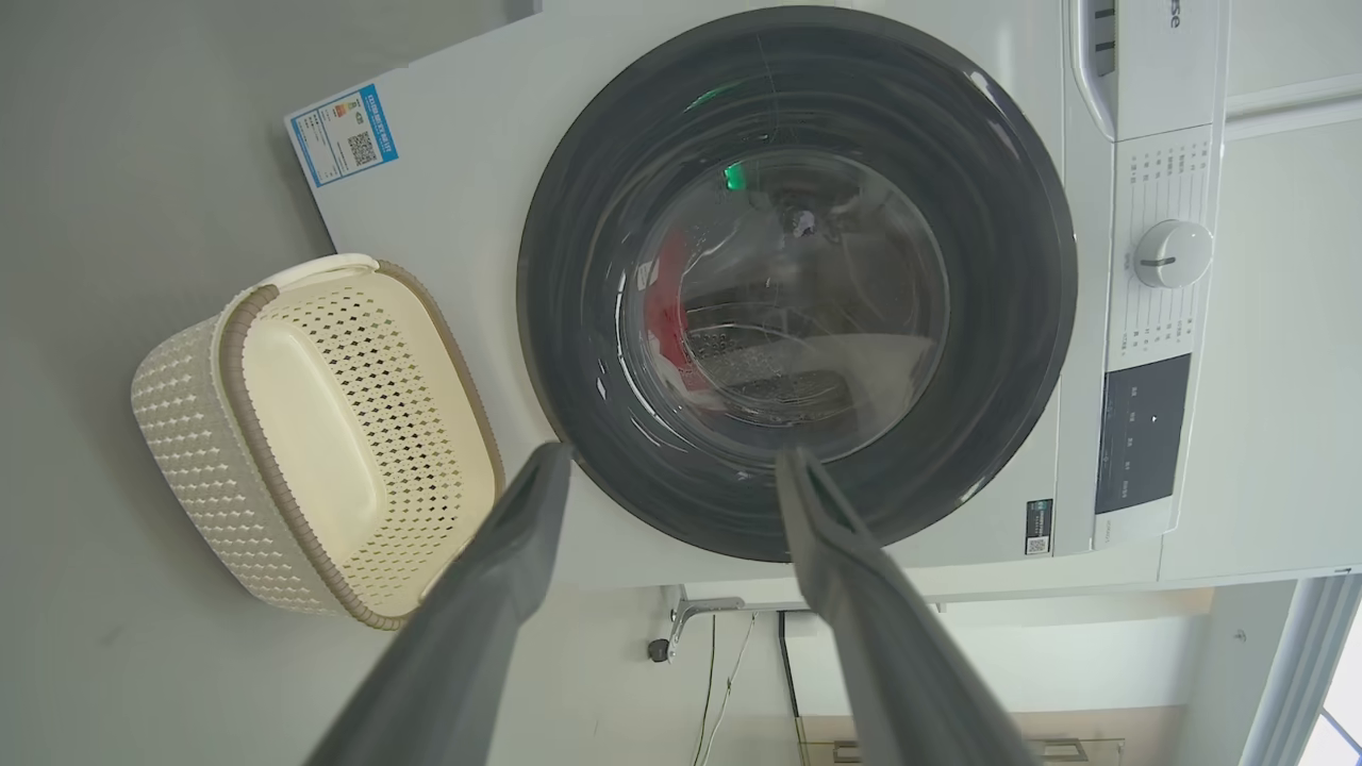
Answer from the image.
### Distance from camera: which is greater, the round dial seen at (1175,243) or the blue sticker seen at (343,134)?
blue sticker

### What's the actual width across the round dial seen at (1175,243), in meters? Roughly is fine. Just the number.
0.05

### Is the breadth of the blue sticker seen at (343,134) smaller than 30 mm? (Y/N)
N.

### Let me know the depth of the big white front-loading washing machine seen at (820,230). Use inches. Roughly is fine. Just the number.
17

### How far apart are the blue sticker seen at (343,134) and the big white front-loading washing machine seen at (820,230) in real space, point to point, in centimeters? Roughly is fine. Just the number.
40

